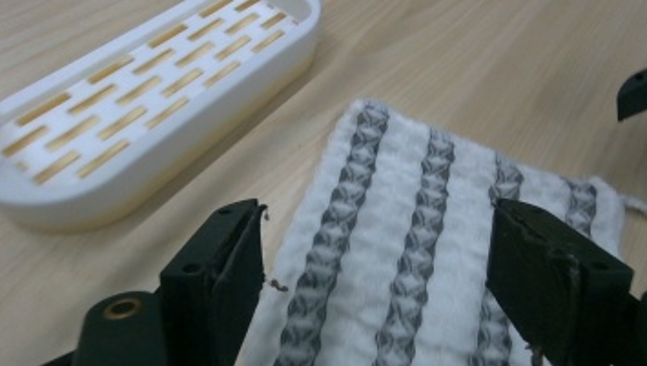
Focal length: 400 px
Which has the lower depth value, the spot at 463,130 or the spot at 230,79?
Answer:
spot at 230,79
Which has the lower depth value, the spot at 469,335 or the spot at 405,193?
Answer:
spot at 469,335
Which has the lower depth value, the striped dishcloth seen at 434,252 or the spot at 615,346?
Answer:
spot at 615,346
From the viewpoint of this shot, is the spot at 55,279 under 60 mm away?
Answer:
No
Estimate depth: the spot at 376,341. (Unit: millimetres) Just the number.
Answer:
136
